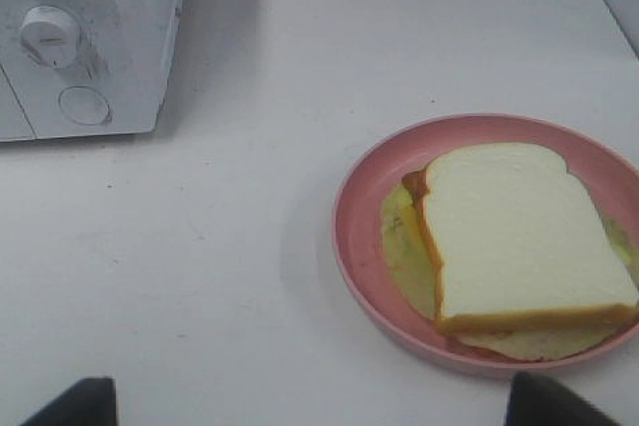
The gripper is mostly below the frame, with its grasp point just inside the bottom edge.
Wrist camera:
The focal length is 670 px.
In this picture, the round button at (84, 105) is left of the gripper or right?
left
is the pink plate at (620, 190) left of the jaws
no
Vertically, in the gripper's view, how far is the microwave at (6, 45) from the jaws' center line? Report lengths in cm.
3.6 up
